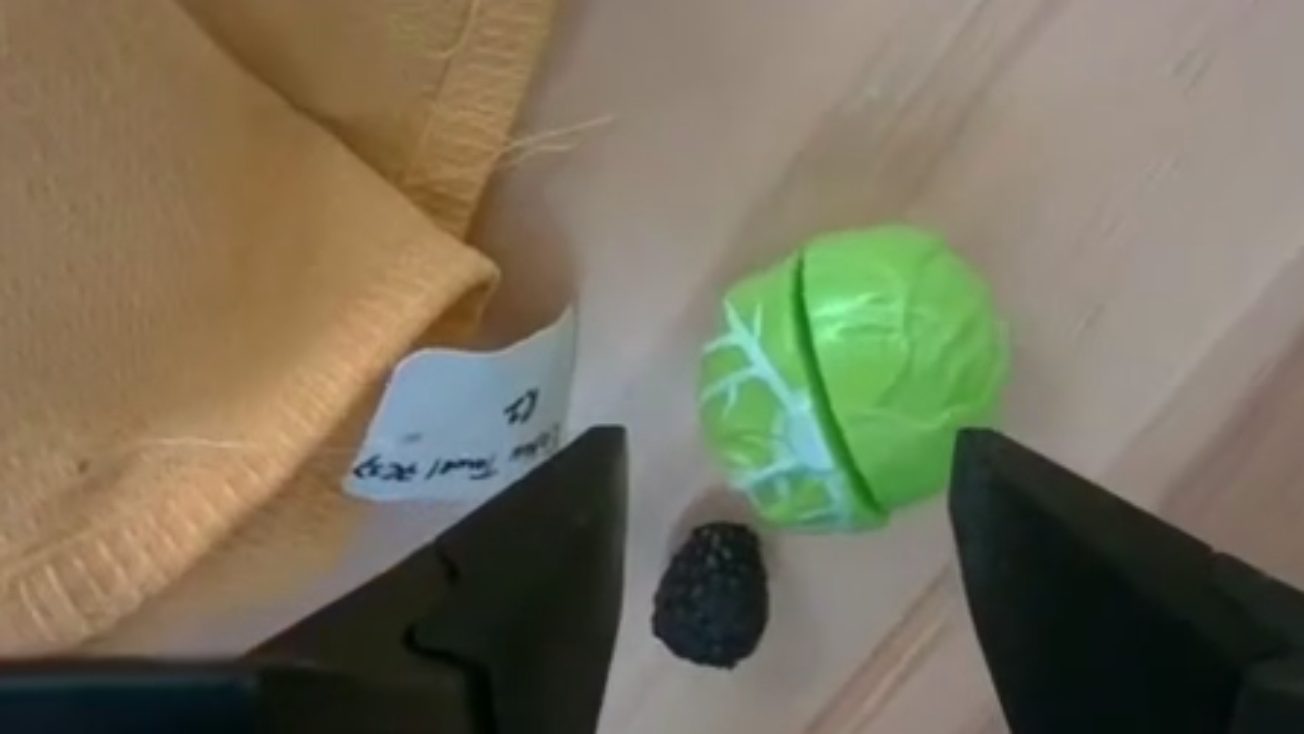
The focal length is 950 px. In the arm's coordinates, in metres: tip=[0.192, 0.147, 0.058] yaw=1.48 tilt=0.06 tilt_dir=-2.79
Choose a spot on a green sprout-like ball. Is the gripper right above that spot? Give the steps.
Green sprout-like ball: at (855, 375)
Where the gripper would land: (798, 372)
Error right in the picture ≈ 0.009 m
Error up in the picture ≈ 0.000 m
Picture right, in the arm's axes = (cos(yaw), sin(yaw)) = (cos(1.48), sin(1.48)) = (0.091, 0.996)
Picture up, in the arm's axes = (-sin(yaw), cos(yaw)) = (-0.996, 0.091)
Move = error right · picture right + error up · picture up = 0.009 · (0.091, 0.996) + 0.000 · (-0.996, 0.091) = (0.001, 0.009) m
Goal = tip + move = (0.192, 0.147) + (0.001, 0.009) = (0.193, 0.156) m
Distance to move = √(0.001² + 0.009²) = 0.009 m
Lined up (within 0.02 m)? 0.009 < 0.02, so yes
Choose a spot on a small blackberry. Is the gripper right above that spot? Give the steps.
Small blackberry: at (714, 592)
Where the gripper would land: (798, 372)
Error right in the picture ≈ -0.014 m
Error up in the picture ≈ -0.055 m
Picture right, in the arm's axes = (cos(yaw), sin(yaw)) = (cos(1.48), sin(1.48)) = (0.091, 0.996)
Picture up, in the arm's axes = (-sin(yaw), cos(yaw)) = (-0.996, 0.091)
Move = error right · picture right + error up · picture up = -0.014 · (0.091, 0.996) + (-0.055) · (-0.996, 0.091) = (0.054, -0.019) m
Goal = tip + move = (0.192, 0.147) + (0.054, -0.019) = (0.246, 0.128) m
Distance to move = √(0.054² + (-0.019)²) = 0.057 m
Lined up (within 0.02 m)? 0.057 ≥ 0.02, so no
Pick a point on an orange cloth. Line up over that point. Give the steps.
Orange cloth: at (103, 159)
Where the gripper would land: (798, 372)
Error right in the picture ≈ -0.094 m
Error up in the picture ≈ 0.033 m
Picture right, in the arm's axes = (cos(yaw), sin(yaw)) = (cos(1.48), sin(1.48)) = (0.091, 0.996)
Picture up, in the arm's axes = (-sin(yaw), cos(yaw)) = (-0.996, 0.091)
Move = error right · picture right + error up · picture up = -0.094 · (0.091, 0.996) + 0.033 · (-0.996, 0.091) = (-0.041, -0.091) m
Goal = tip + move = (0.192, 0.147) + (-0.041, -0.091) = (0.151, 0.056) m
Distance to move = √((-0.041)² + (-0.091)²) = 0.100 m
Lined up before moving (within 0.02 m)? 0.100 ≥ 0.02, so no
